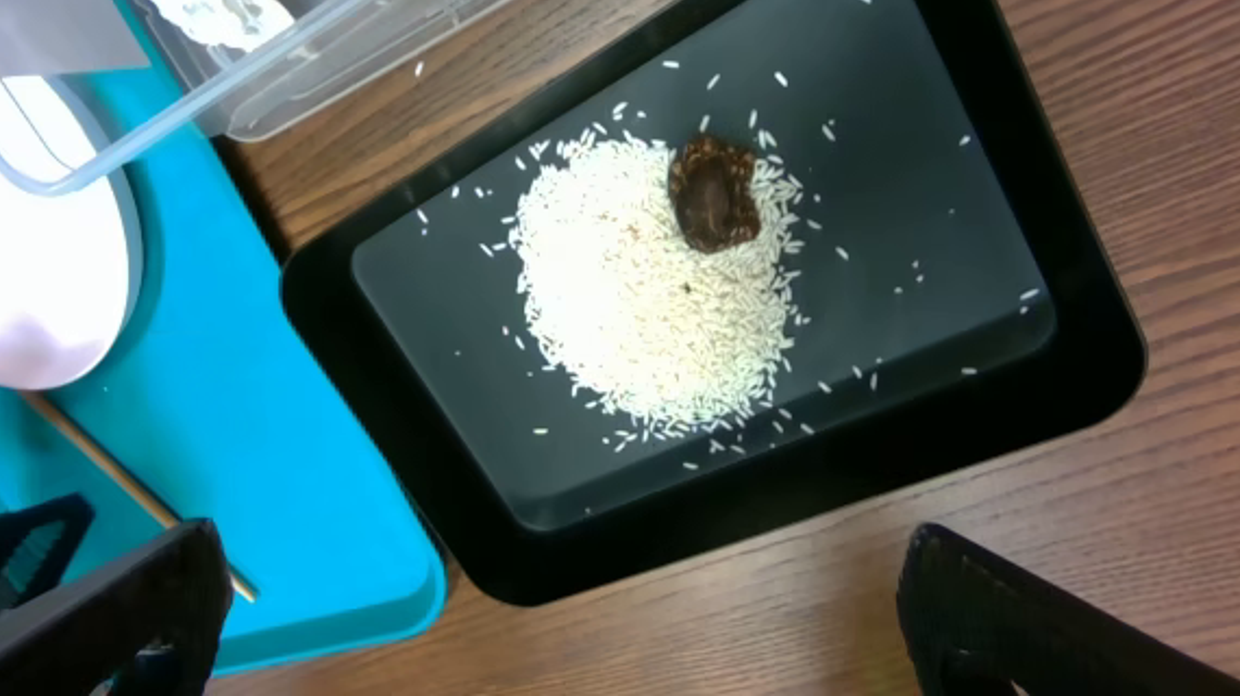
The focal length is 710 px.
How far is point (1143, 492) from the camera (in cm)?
27.4
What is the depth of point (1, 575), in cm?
30.1
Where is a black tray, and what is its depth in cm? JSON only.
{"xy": [853, 7], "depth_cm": 23.8}
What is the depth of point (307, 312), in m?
0.298
